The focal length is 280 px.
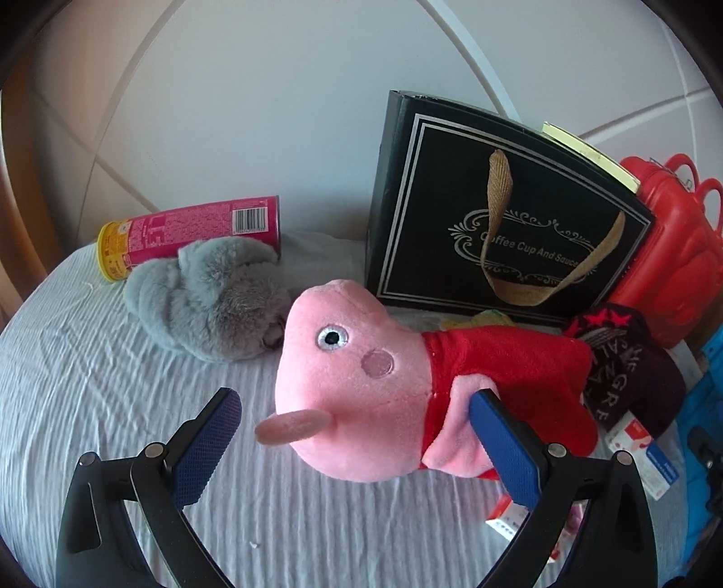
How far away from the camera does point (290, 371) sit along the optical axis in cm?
13.3

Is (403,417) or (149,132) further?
(149,132)

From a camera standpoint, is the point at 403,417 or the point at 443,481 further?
the point at 443,481

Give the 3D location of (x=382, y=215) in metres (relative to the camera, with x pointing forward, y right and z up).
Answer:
(0.201, 0.019, 0.070)

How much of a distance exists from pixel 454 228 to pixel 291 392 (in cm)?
16.1

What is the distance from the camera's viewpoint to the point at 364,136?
0.846 ft

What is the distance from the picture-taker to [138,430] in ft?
0.488

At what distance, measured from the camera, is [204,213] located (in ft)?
0.758

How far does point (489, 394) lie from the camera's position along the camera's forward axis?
0.103 meters

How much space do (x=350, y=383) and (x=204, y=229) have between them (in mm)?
207

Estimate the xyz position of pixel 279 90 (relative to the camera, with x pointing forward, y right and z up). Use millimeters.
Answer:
(217, -81, 227)

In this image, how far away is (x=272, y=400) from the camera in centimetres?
18.9

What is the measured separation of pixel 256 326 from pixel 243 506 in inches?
4.89

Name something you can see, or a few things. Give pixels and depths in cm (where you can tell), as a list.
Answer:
- red dress [519, 377]: 11.8 cm
- black gift bag [506, 213]
- bed [91, 385]
- grey plush [208, 308]: 16.9 cm

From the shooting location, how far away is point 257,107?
229 mm

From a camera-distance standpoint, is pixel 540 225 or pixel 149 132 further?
pixel 149 132

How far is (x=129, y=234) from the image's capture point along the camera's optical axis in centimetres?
20.7

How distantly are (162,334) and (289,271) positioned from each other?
5.67 inches
